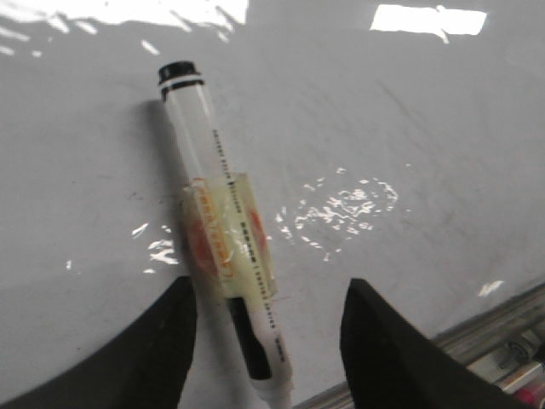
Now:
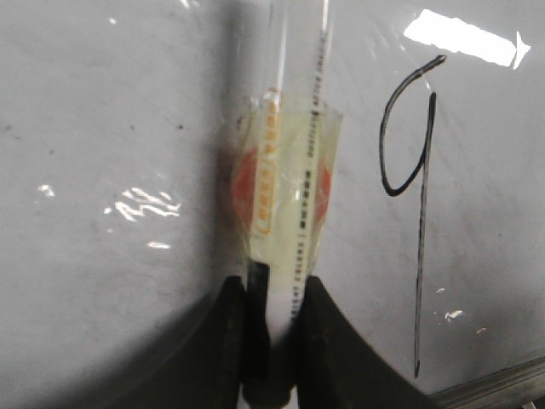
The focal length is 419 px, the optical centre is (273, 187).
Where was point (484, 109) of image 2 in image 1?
[436, 98]
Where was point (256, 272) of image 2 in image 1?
moved
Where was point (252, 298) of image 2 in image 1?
on the gripper
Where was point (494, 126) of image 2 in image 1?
[448, 108]
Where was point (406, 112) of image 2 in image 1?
[377, 117]
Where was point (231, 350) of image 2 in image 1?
on the gripper
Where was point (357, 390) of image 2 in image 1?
on the gripper
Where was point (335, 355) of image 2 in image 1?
on the gripper
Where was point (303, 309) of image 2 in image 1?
on the gripper
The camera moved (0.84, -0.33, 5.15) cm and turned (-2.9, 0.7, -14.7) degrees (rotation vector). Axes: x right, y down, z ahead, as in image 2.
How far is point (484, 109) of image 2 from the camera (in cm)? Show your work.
Match in image 1: (436, 98)
Lens distortion: small
Corrected for the turn = (436, 98) rotated by (2.9, -0.7, 14.7) degrees = (452, 120)
Disparity in x = 452 − 484 = -32 px
Pixels from centre = 452 − 273 = 179 px
Depth = (focal length × move right − pixels from centre × move ahead) / disparity = (419 × 0.84 − 179 × 5.15) / (-32) = (351.96 − 921.85) / (-32) = -569.89 / (-32) = 17.8 cm
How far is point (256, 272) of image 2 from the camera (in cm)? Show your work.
Match in image 1: it moved, so can't triangulate
Depth ≈ 9.4 cm
